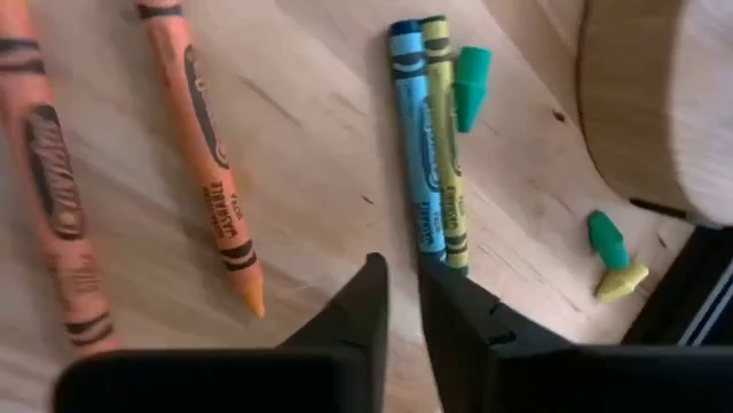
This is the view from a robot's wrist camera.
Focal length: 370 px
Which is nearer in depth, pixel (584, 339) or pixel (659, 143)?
Pixel (659, 143)
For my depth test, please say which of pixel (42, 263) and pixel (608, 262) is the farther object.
Pixel (608, 262)
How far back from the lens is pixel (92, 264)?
8.8 cm
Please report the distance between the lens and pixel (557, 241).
15.4 cm
